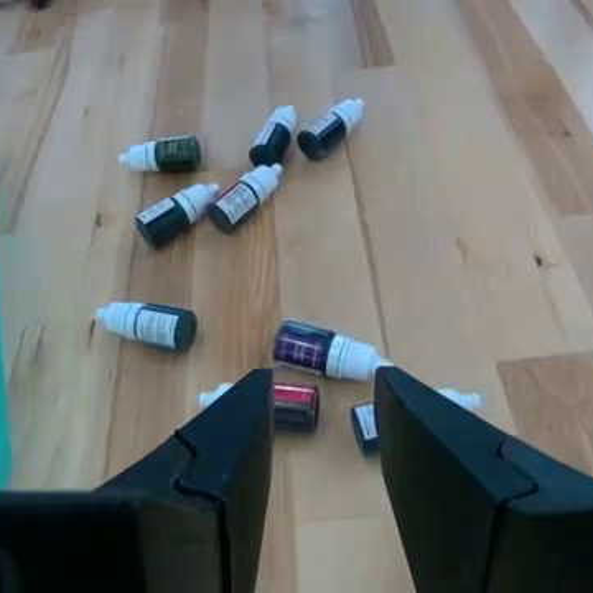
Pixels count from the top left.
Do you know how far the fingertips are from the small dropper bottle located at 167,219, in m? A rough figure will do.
0.19 m
